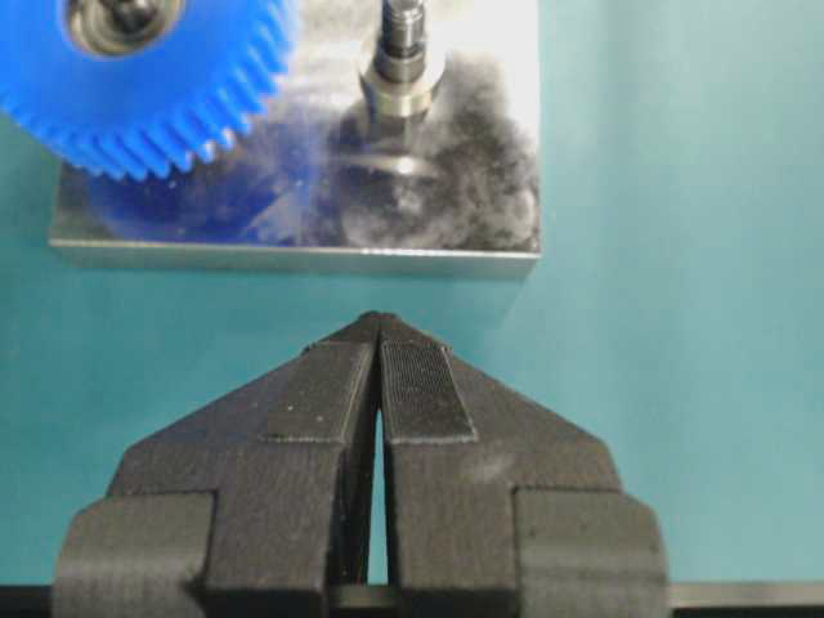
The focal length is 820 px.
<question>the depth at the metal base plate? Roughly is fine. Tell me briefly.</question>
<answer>The camera is separated from the metal base plate by 10 inches.</answer>
